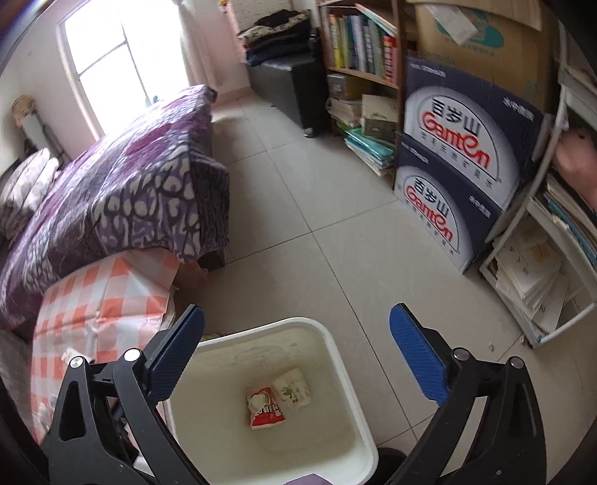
Tell me how far into the scene the spot at pixel (263, 431) sits, measured from the camera.
Answer: 340 millimetres.
From the camera, how far is the spot at pixel (215, 349)?
Answer: 261 millimetres.
As seen in the photo, which lies farther from the camera: the spot at pixel (173, 274) or the spot at pixel (252, 162)?
Answer: The spot at pixel (252, 162).
Between the spot at pixel (167, 96) and the spot at pixel (415, 210), what's closest to the camera?
Answer: The spot at pixel (415, 210).
